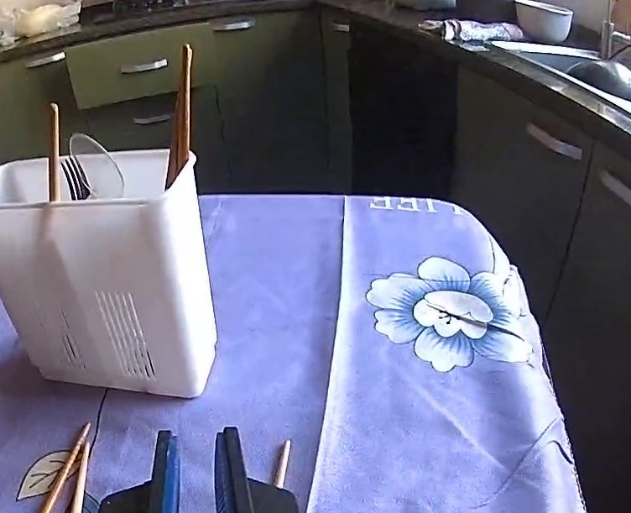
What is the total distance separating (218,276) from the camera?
45.2cm

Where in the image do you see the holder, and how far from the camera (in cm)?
(101, 274), 27.2 cm

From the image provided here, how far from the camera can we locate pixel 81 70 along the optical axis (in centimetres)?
145.9

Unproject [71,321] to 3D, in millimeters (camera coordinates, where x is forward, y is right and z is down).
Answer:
(299, -153, 40)

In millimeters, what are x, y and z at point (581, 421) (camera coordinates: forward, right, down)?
(763, 465, 252)

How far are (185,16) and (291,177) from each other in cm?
75.2

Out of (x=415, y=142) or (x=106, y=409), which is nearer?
(x=106, y=409)

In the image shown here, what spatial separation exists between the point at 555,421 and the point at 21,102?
179.3 centimetres

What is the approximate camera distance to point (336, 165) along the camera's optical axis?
1.928 m

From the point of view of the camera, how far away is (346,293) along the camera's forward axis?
43.2 centimetres

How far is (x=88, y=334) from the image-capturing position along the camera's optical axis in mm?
305

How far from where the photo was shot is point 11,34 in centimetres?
156.4

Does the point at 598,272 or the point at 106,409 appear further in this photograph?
the point at 598,272

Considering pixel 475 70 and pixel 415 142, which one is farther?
pixel 415 142

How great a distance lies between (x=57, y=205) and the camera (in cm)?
24.5

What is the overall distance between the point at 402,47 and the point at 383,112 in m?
0.243

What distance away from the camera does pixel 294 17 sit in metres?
1.676

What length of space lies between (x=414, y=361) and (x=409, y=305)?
0.063 m
